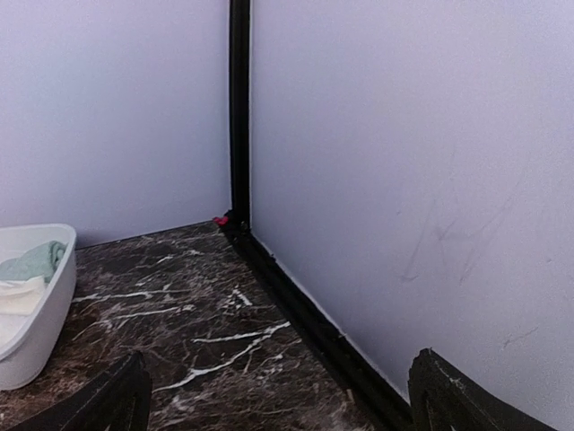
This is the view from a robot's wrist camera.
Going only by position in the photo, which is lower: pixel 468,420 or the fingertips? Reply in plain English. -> In the photo, pixel 468,420 appears lower than the fingertips.
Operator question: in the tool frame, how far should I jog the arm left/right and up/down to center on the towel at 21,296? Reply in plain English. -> Aligning the claw with the towel at 21,296 in the end effector's frame takes 13.2 in to the left and 5.2 in down.
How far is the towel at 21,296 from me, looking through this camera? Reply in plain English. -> The distance between the lens and the towel at 21,296 is 11.5 in.
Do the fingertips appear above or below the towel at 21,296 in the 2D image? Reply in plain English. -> The fingertips appear below the towel at 21,296 in the 2D image.
